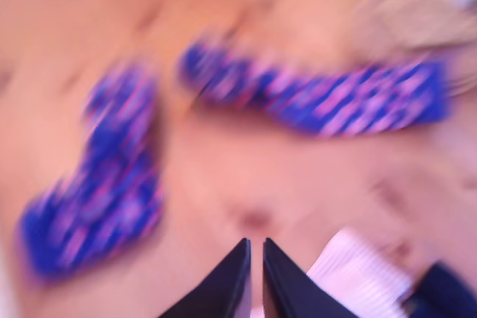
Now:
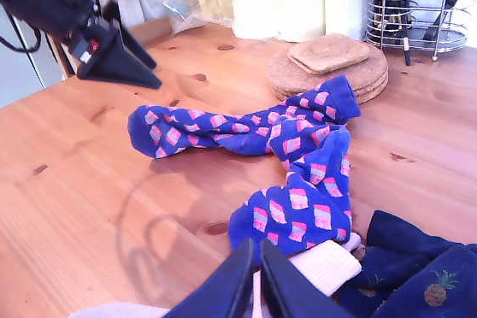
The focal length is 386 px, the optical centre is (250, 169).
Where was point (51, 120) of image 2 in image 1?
[90, 17]
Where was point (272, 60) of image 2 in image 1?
[358, 8]
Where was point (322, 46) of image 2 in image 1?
[422, 13]
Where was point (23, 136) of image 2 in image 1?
[56, 29]
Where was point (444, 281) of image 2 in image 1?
out of view
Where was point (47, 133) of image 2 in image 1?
[83, 34]
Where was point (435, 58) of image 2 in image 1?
out of view
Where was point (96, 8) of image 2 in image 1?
out of view
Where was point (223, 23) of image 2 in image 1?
out of view
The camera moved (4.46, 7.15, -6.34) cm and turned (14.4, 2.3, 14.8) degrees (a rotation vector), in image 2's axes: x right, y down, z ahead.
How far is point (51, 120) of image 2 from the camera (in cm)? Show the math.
Same point in image 1: (90, 17)
Lens distortion: small
With the camera's turn undone = (90, 17) rotated by (-14.4, -2.3, -14.8) degrees = (60, 163)
Parallax in y = 163 - 120 = 43 px
Pixels from centre = 163 - 169 = -6 px
Depth = (focal length * move down - pixels from centre * move ahead) / parallax = (386 * 7.15 - (-6) * (-6.34)) / 43 = (2759.9 - 38.04) / 43 = 2721.86 / 43 = 63.3 cm
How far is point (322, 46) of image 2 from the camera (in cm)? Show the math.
Same point in image 1: (422, 13)
Lens distortion: small
With the camera's turn undone = (422, 13) rotated by (-14.4, -2.3, -14.8) degrees = (362, 85)
Parallax in x = 362 - 322 = 40 px
Pixels from centre = 362 - 250 = 112 px
Depth = (focal length * move right - pixels from centre * move ahead) / parallax = (386 * 4.46 - 112 * (-6.34)) / 40 = (1721.56 - (-710.08)) / 40 = 2431.64 / 40 = 60.8 cm
